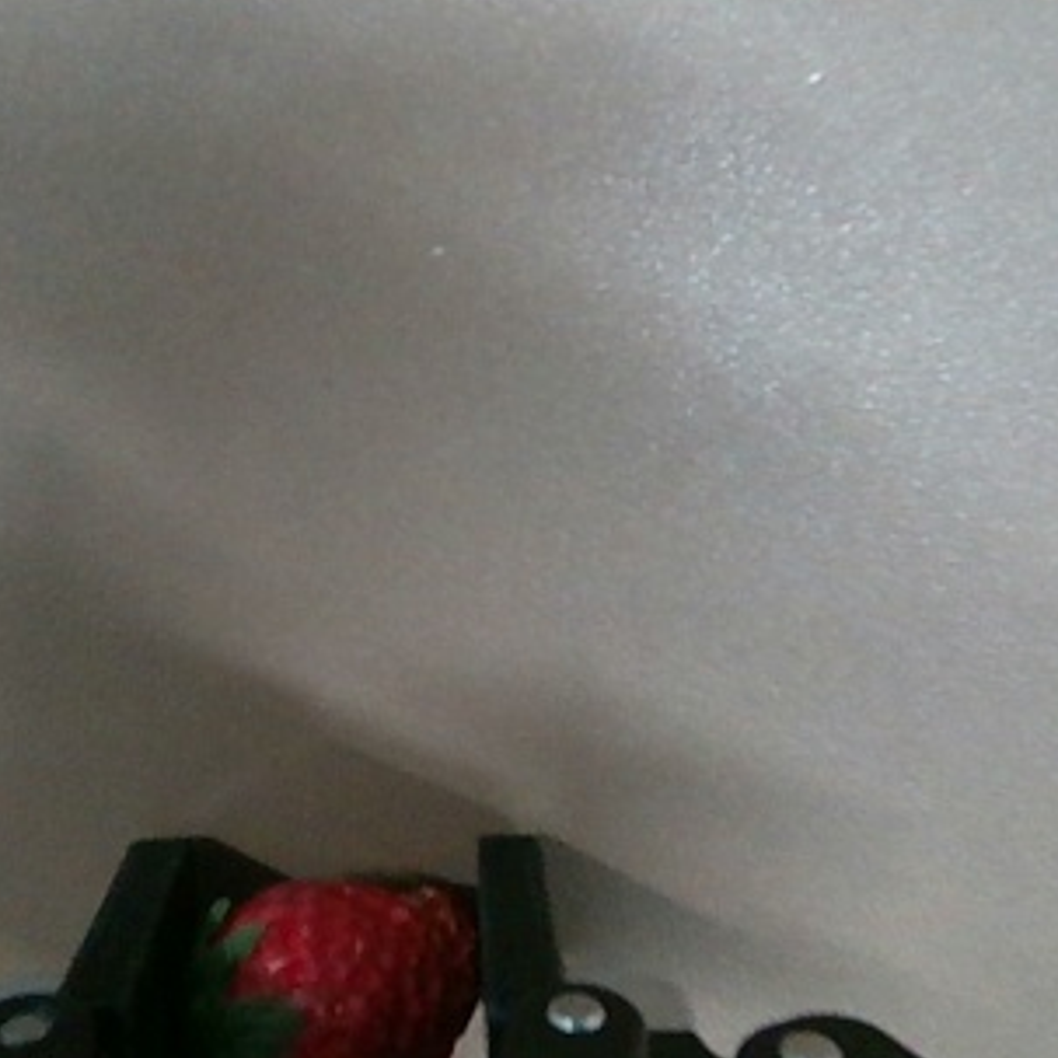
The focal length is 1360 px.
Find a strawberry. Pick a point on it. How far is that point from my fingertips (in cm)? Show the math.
Where the fingertips would meet: at (338, 947), depth ≈ 16.4 cm
Strawberry: at (336, 989), depth ≈ 13.8 cm
Ahead = object depth - fingertip depth = 13.8 - 16.4 = -2.6 cm
Right of the fingertips ≈ 0.1 cm
Down from the fingertips ≈ -0.5 cm
Total distance = √(ahead² + right² + down²) = √((-2.6)² + 0.1² + (-0.5)²) = 2.6 cm
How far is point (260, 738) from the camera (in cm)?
15.5
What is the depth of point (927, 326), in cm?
14.7
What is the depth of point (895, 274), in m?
0.15
